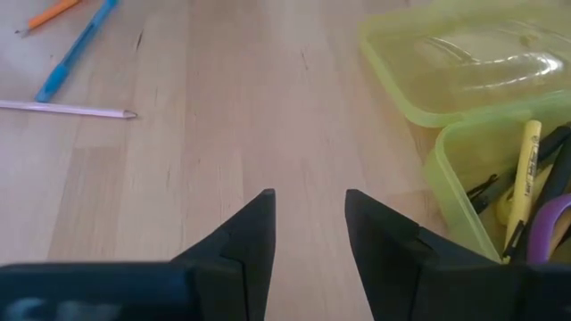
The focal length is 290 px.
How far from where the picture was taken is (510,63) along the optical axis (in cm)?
26.4

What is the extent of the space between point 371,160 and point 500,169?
98 millimetres

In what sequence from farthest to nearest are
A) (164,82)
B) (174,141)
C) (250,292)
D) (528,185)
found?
(164,82) → (174,141) → (528,185) → (250,292)

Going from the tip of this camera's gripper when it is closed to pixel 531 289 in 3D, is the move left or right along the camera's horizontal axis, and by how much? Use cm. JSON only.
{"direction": "right", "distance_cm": 1.9}

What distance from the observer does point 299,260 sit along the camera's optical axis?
19.1cm

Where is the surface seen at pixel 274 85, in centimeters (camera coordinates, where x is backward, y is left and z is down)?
(-25.9, 1.0, -6.9)

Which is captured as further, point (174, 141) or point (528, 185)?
point (174, 141)

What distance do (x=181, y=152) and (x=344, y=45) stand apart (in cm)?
18.5

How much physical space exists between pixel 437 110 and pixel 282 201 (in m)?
0.16

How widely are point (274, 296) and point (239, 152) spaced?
0.11 meters

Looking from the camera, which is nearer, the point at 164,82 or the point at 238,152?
the point at 238,152

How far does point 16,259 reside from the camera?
193 mm

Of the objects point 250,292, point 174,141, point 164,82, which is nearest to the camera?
point 250,292

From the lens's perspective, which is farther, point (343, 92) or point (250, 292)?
point (343, 92)

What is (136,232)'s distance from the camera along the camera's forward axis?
201 mm

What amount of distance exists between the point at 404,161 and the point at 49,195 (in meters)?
0.27

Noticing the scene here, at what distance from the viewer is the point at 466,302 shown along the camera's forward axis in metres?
0.04

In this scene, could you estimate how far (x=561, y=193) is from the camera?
18.7cm

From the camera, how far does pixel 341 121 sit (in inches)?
9.46

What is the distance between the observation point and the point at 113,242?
0.20m

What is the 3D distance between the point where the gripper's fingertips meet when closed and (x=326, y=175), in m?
0.11

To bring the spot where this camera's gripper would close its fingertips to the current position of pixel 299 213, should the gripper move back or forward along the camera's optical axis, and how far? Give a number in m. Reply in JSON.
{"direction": "forward", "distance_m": 0.096}

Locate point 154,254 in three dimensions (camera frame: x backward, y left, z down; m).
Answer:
(-0.193, 0.089, 0.064)

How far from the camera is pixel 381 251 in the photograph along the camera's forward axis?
7.4 centimetres

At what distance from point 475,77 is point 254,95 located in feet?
0.66

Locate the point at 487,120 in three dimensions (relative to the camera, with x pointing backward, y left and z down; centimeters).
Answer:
(-20.5, -14.7, -2.9)

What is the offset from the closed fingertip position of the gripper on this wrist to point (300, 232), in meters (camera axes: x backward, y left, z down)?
(-0.090, 0.000, 0.031)
